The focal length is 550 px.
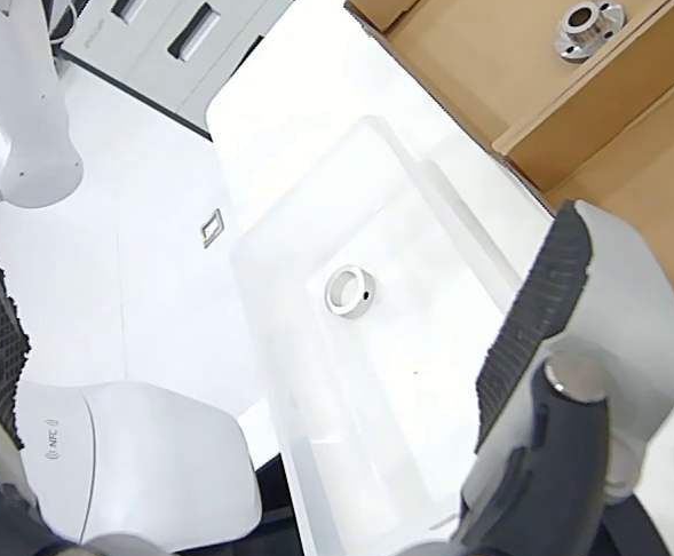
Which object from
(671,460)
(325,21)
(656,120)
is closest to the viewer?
(671,460)

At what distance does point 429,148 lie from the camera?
1.751 feet

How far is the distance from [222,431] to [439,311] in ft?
0.95

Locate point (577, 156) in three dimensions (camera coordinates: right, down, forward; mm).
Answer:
(176, -90, 417)

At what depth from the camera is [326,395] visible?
1.712ft

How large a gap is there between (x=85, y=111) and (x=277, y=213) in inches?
159.15

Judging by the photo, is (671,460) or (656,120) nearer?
(671,460)

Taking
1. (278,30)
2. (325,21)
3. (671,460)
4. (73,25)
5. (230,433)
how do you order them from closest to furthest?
(671,460)
(230,433)
(325,21)
(278,30)
(73,25)

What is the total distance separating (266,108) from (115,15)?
17.20 inches

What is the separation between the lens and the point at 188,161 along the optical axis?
246.3 centimetres

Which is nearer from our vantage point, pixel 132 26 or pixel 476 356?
pixel 476 356

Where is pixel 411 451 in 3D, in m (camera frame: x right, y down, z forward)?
(0.052, 0.136, 0.448)

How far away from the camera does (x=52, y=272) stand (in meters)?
3.30

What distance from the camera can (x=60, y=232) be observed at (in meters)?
3.46

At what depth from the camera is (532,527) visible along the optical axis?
0.07 m

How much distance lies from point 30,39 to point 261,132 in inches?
15.04

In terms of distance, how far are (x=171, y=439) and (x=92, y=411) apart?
81 mm

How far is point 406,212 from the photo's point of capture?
52.6cm

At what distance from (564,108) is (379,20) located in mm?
308

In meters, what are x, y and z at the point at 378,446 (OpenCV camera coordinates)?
(0.028, 0.140, 0.470)

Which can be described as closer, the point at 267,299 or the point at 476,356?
the point at 476,356

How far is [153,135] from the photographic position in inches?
111.46

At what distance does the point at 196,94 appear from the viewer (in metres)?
1.19
